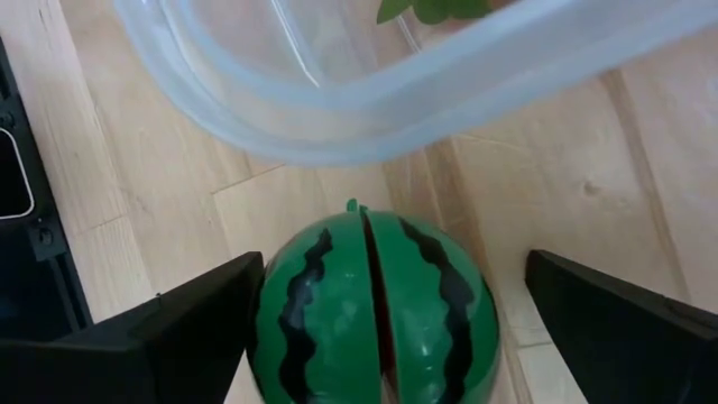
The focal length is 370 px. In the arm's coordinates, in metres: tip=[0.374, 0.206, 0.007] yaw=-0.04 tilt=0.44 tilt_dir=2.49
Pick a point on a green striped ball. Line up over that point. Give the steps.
Green striped ball: pixel (376, 303)
Going straight down, the gripper lands at: (395, 265)
Error right in the picture: about 0.005 m (as if seen from straight overhead; perspective puts the point's pixel left of the landing spot)
Error up in the picture: about 0.001 m
Picture right, in the arm's axes = (cos(yaw), sin(yaw)) = (cos(-0.04), sin(-0.04)) = (0.999, -0.040)
Picture up, in the arm's axes = (-sin(yaw), cos(yaw)) = (0.040, 0.999)
Move = error right * picture right + error up * picture up = 0.005 * (0.999, -0.040) + 0.001 * (0.040, 0.999) = (0.005, 0.001) m
Target = tip + move = (0.374, 0.206) + (0.005, 0.001) = (0.379, 0.207) m
Length of the move = sqrt(0.005^2 + 0.001^2) = 0.005 m
Lined up to begin with (within 0.02 m)? 0.005 < 0.02, so yes
